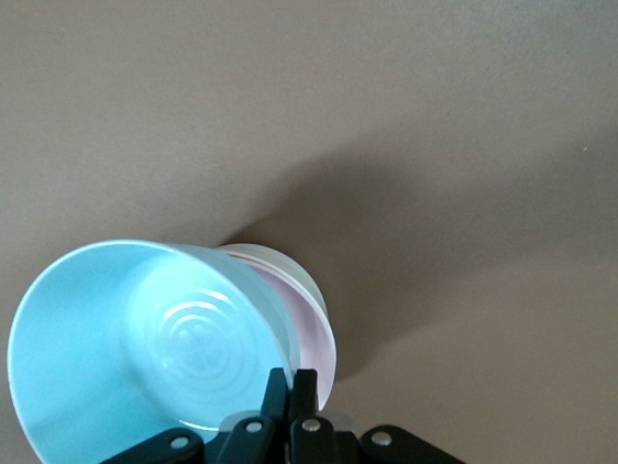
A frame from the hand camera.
**Let me check the distance from the sky-blue bowl at x=122, y=356 to the pale pink round plastic bowl at x=316, y=339. Reply in plain English.**
Roughly 0.099 metres.

**Which of the point at x=285, y=267 or the spot at pixel x=78, y=271 is the shorter distance from the camera? Reply in plain English.**
The spot at pixel x=78, y=271 is closer.

**Depth to the pale pink round plastic bowl at x=316, y=339, please. Reply in plain English.**
Roughly 0.236 metres from the viewpoint.

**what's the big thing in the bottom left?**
it's a light blue, round plastic container, like a cup or bowl.

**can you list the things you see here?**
a light blue round container, a pale pink round container and a black gripper.

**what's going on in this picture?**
a black gripper is at the bottom of the view, in front of a light blue plastic container and a pale pink one on a plain greyish-brown surface.

